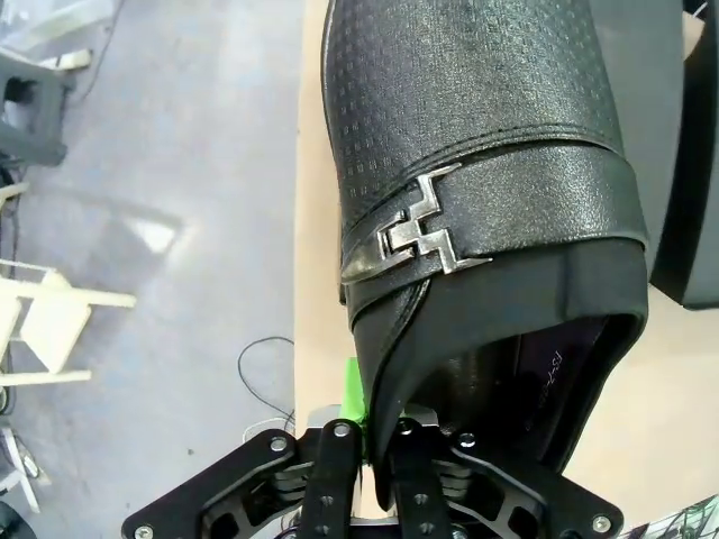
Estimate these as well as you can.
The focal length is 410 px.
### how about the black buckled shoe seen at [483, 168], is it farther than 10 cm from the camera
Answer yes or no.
No.

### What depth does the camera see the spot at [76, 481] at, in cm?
129.3 cm.

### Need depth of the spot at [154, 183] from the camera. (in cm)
111.5 cm.

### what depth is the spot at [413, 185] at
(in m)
0.087 m.

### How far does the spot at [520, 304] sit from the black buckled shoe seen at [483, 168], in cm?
2.9 cm.

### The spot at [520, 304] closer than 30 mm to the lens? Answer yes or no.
No.

